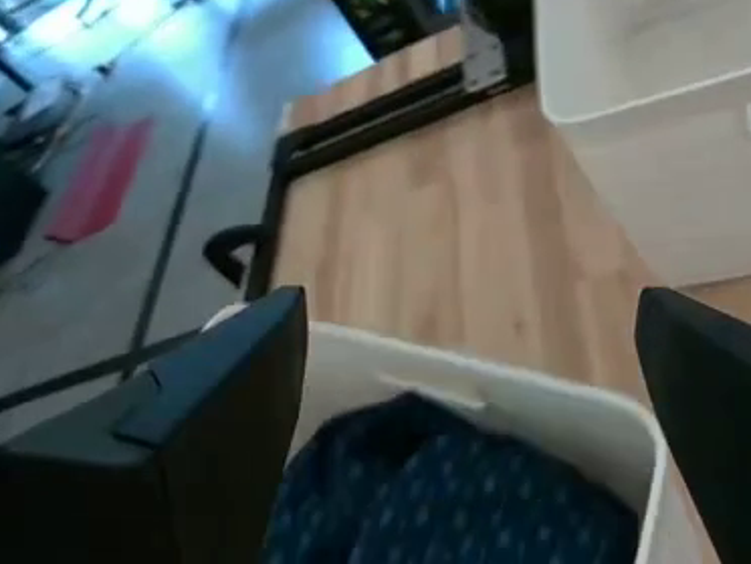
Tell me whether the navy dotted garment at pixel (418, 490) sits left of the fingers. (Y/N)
Y
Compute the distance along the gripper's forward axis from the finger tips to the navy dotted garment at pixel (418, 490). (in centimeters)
Roughly 13.0 centimeters.
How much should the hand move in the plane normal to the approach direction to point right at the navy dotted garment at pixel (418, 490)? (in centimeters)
1.0 centimeters to the left and 15.9 centimeters down.
